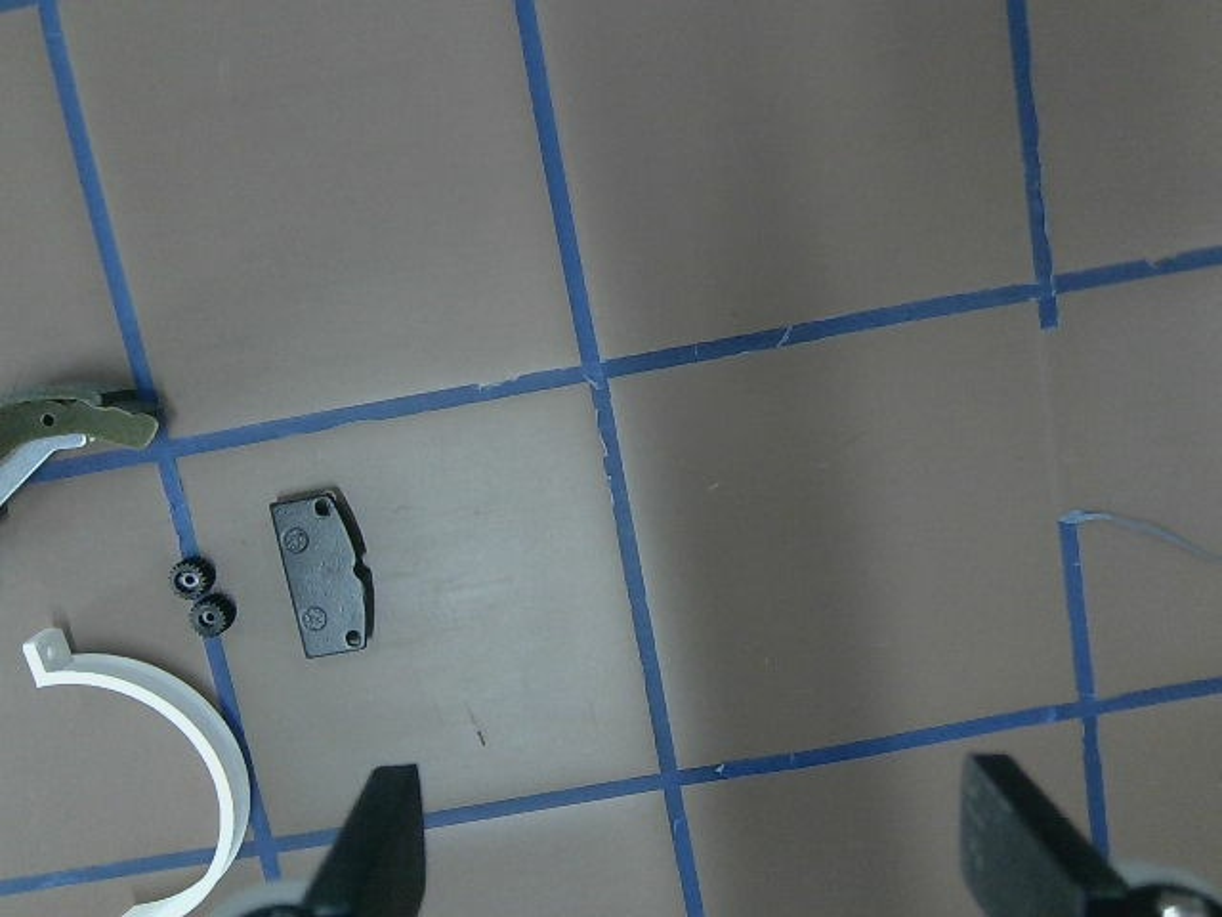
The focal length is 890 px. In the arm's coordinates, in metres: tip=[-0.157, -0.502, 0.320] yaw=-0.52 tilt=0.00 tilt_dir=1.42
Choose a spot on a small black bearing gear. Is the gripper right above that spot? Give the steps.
Small black bearing gear: at (214, 612)
Spot straight below the gripper: (644, 500)
Gap right in the picture: about -0.239 m
Gap up in the picture: about -0.056 m
Picture right, in the arm's axes = (cos(yaw), sin(yaw)) = (cos(-0.52), sin(-0.52)) = (0.868, -0.497)
Picture up, in the arm's axes = (-sin(yaw), cos(yaw)) = (0.497, 0.868)
Move = gap right * picture right + gap up * picture up = -0.239 * (0.868, -0.497) + (-0.056) * (0.497, 0.868) = (-0.235, 0.070) m
Goal = tip + move = (-0.157, -0.502) + (-0.235, 0.070) = (-0.392, -0.432) m
Distance to move = sqrt((-0.235)^2 + 0.070^2) = 0.245 m
Lined up (within 0.02 m)? 0.245 >= 0.02, so no
